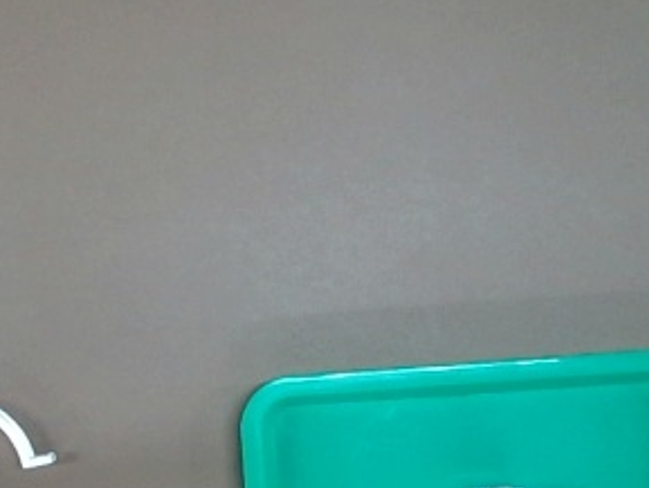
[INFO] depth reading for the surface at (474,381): 61.4 centimetres
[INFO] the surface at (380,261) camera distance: 63.6 centimetres
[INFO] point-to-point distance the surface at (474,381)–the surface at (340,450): 10.5 centimetres
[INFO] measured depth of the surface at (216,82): 63.5 centimetres
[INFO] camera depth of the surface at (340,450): 62.0 centimetres
